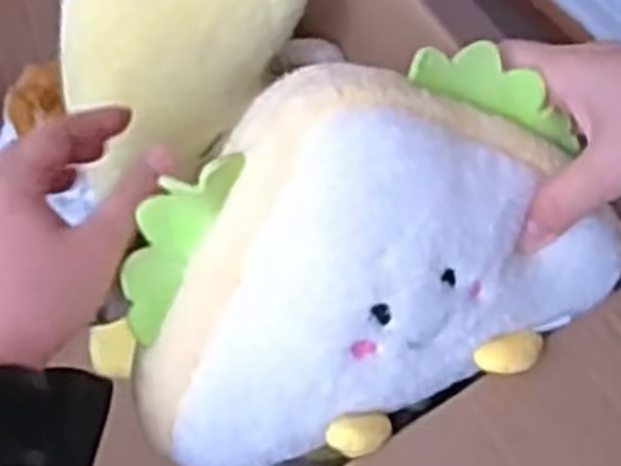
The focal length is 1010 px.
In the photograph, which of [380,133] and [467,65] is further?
[467,65]

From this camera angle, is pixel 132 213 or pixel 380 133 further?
pixel 132 213

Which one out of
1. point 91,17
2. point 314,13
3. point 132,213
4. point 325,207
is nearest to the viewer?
point 325,207

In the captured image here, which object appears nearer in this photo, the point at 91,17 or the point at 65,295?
the point at 65,295

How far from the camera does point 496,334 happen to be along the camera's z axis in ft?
1.399

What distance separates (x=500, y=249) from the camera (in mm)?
411

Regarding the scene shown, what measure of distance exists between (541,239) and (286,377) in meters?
0.123

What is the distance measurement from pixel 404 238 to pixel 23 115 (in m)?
0.336

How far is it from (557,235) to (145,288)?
6.86 inches

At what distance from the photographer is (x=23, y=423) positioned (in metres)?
0.378

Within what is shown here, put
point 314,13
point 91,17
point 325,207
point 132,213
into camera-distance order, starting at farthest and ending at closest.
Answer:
point 314,13, point 91,17, point 132,213, point 325,207

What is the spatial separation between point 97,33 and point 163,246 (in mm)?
176

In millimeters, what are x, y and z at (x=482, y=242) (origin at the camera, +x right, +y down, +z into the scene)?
(68, 4, 406)

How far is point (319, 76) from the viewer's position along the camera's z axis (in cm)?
39.9

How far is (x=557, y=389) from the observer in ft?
1.430

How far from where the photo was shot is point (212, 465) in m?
0.428

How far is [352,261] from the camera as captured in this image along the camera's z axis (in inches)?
15.31

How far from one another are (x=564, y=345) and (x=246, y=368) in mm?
141

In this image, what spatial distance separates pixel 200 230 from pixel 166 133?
0.498 feet

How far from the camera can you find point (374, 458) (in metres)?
0.423

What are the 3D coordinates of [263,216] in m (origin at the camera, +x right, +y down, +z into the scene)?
(-0.018, -0.006, 0.389)

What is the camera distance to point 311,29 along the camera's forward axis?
0.639 metres

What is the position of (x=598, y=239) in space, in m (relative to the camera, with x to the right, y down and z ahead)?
(0.125, 0.003, 0.442)
